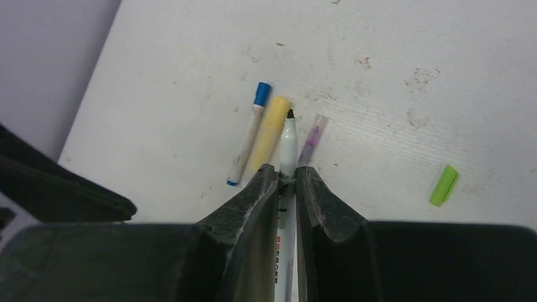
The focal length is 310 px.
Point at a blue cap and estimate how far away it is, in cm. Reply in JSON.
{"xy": [263, 89], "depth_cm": 40.8}
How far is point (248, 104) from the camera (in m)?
0.43
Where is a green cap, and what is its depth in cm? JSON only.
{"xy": [450, 175], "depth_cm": 30.2}
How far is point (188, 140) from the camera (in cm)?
46.4
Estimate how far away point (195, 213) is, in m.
0.44
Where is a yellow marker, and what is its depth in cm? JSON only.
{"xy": [277, 109], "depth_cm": 38.9}
